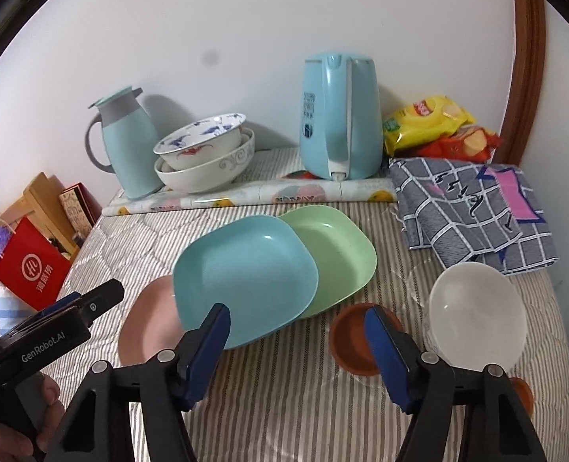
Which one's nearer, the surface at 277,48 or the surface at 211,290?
The surface at 211,290.
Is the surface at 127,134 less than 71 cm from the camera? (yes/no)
Yes.
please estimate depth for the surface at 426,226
24.9 cm.
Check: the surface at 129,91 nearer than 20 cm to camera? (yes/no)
No.
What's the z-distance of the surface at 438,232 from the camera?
23.3 cm.
